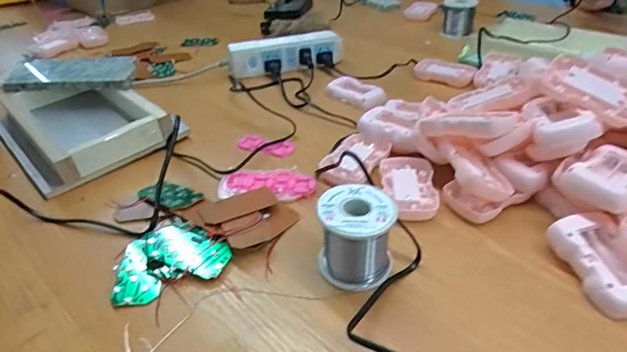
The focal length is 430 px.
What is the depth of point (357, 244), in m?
0.324
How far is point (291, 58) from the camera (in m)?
0.684
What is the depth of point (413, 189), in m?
0.429
